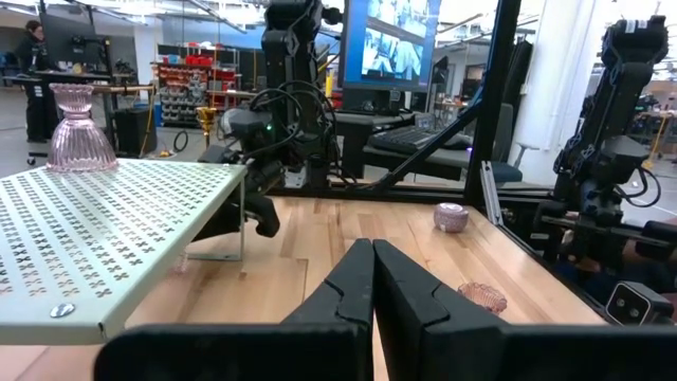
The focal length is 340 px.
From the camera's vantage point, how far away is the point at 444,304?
2.56 inches

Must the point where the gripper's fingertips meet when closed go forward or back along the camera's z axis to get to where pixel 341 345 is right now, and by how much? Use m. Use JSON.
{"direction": "back", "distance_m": 0.074}

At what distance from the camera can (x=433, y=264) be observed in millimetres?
439

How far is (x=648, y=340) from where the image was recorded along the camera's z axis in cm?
3.5

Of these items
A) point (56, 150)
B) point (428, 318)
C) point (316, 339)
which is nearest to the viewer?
point (316, 339)

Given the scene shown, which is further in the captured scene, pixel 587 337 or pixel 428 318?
pixel 428 318

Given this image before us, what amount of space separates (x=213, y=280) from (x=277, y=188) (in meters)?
0.29

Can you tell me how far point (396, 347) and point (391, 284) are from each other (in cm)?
1.4

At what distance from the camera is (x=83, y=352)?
26.5cm

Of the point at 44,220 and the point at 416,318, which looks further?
the point at 44,220

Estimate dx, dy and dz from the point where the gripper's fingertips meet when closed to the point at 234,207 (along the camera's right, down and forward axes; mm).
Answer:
(-139, -2, 302)

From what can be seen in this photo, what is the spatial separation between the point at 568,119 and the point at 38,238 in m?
3.51

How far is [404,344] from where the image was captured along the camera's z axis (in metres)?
0.07

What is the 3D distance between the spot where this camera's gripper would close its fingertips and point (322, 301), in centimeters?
4.5

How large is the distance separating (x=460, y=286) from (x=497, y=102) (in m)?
0.42

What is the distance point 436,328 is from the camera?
0.185 feet

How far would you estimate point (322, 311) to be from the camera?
0.06 m

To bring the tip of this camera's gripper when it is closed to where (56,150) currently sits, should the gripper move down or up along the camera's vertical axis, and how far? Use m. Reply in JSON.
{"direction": "up", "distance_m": 0.060}

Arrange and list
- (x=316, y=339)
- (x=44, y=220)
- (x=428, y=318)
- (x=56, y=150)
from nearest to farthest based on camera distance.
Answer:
(x=316, y=339) < (x=428, y=318) < (x=44, y=220) < (x=56, y=150)

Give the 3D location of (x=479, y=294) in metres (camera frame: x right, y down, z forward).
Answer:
(0.155, 0.113, 0.381)

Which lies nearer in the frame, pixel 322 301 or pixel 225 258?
pixel 322 301

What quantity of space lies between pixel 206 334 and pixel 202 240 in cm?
44.5

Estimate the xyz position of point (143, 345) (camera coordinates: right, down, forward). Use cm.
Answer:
(-2.1, 1.6, 3.5)

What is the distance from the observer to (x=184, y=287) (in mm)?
359

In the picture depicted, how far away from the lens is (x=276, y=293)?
364mm

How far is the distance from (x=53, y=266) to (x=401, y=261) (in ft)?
0.67

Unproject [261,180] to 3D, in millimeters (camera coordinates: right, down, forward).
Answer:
(-106, -18, 455)
